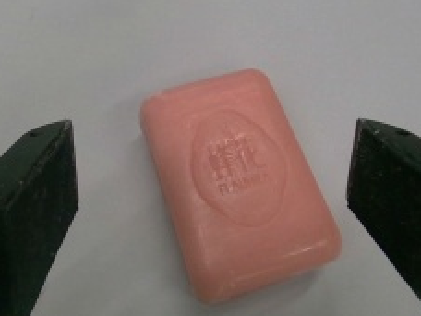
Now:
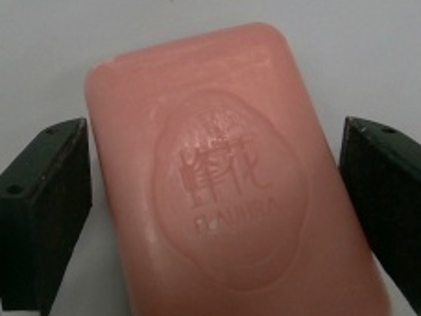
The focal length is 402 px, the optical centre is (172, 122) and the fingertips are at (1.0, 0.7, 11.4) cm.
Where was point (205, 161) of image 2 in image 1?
[224, 152]
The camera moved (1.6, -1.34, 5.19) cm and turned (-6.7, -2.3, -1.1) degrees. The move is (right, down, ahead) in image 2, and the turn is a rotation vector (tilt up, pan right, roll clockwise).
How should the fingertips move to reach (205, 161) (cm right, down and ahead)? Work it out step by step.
In image 1: (224, 152)
Lens distortion: small
Corrected for the turn = (224, 152) rotated by (6.7, 2.3, 1.1) degrees = (240, 106)
Parallax in y = 106 - 161 = -55 px
Pixels from centre = 106 - 122 = -16 px
Depth = (focal length × move down - pixels from centre × move ahead) / parallax = (402 × (-1.34) - (-16) × 5.19) / (-55) = (-538.68 - (-83.04)) / (-55) = -455.64 / (-55) = 8.3 cm
Right of the camera = (x - centre x) × depth / focal length = (205 - 172) × 8.3 / 402 = 0.7 cm
Down from the camera = (y - centre y) × depth / focal length = (161 - 122) × 8.3 / 402 = 0.8 cm
Offset = (right, down, depth) - fingertips = (0.7, 0.8, 8.3) - (1.0, 0.7, 11.4) = (-0.3, 0.1, -3.1) cm
Between the fingers? maybe
